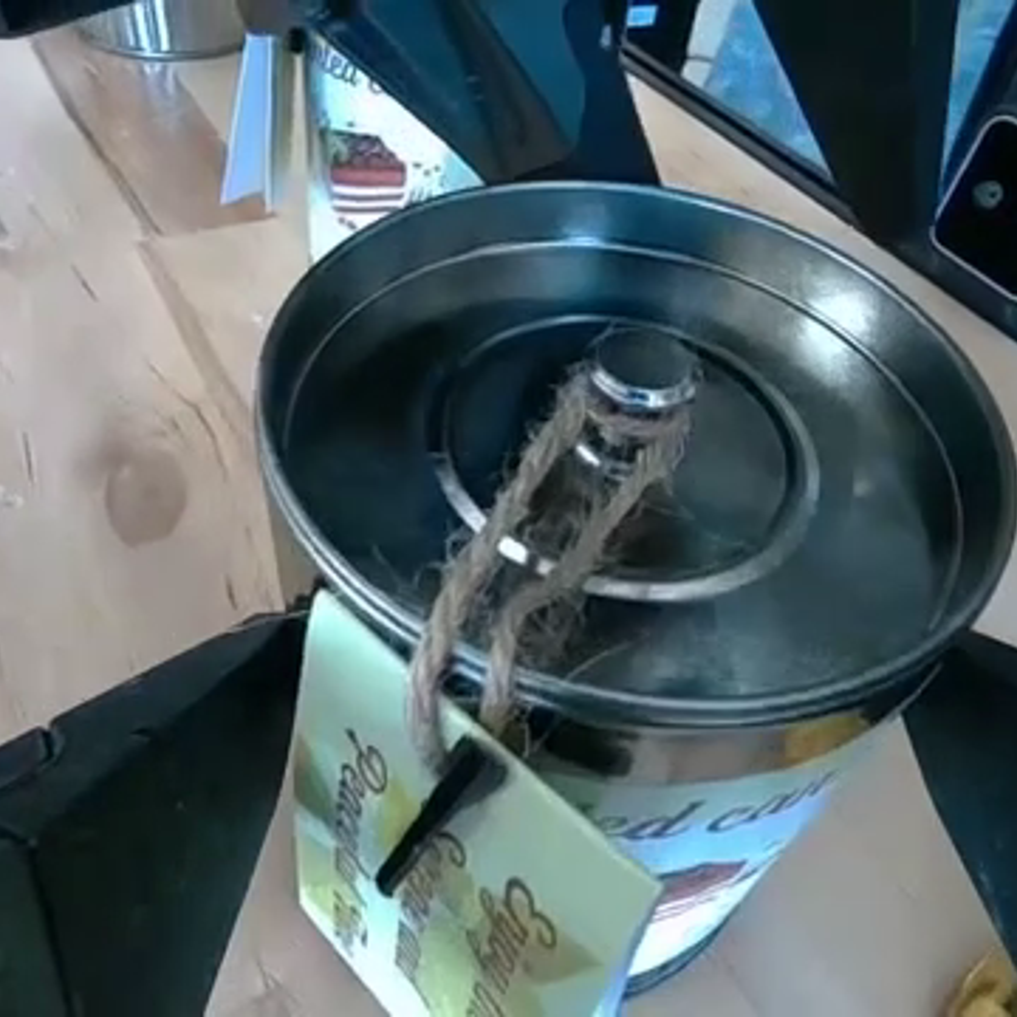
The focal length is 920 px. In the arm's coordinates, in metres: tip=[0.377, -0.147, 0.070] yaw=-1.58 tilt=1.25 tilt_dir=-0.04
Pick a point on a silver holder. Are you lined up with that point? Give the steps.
Silver holder: pixel (642, 538)
Where the gripper would land if lowered vertically: (604, 676)
Gap right in the image ≈ 0.000 m
Gap up in the image ≈ -0.004 m
Image right, in the arm's axes = (cos(yaw), sin(yaw)) = (cos(-1.58), sin(-1.58)) = (-0.009, -1.000)
Image up, in the arm's axes = (-sin(yaw), cos(yaw)) = (1.000, -0.009)
Move = gap right * image right + gap up * image up = 0.000 * (-0.009, -1.000) + (-0.004) * (1.000, -0.009) = (-0.004, 0.000) m
New position = tip + move = (0.377, -0.147) + (-0.004, 0.000) = (0.373, -0.147) m
Length of the move = sqrt((-0.004)^2 + 0.000^2) = 0.004 m
Lined up (within 0.02 m)? 0.004 < 0.02, so yes
